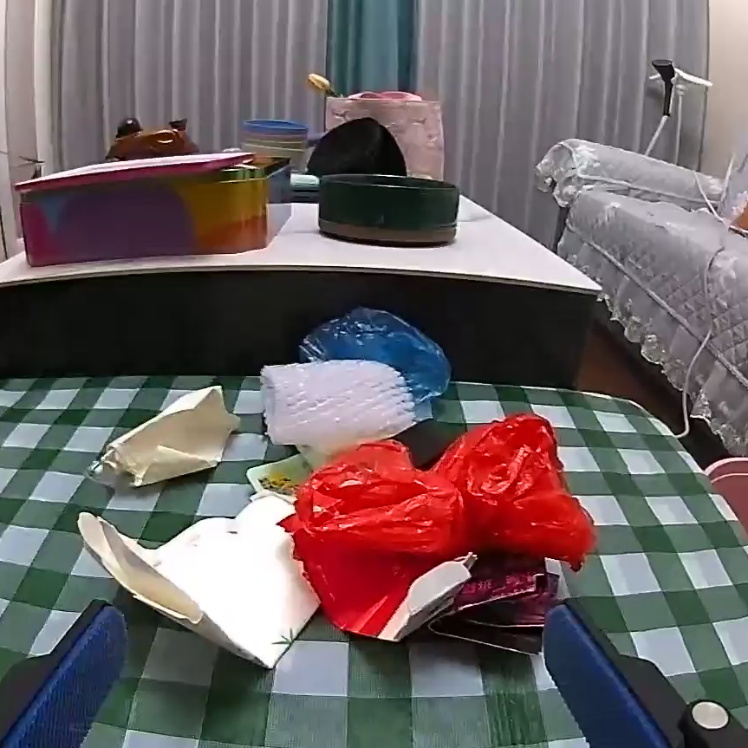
Does moving the dark purple wrapper to the image centre require increasing its x-coordinate?
No

Of two statements, 'the colourful box at pixel (146, 209) is left of the centre' and 'the colourful box at pixel (146, 209) is right of the centre', which is true, the second or the first?
The first

Taking x to grow rightward, would the offset dx = x_centre - x_object for the dark purple wrapper be positive or negative?
Negative

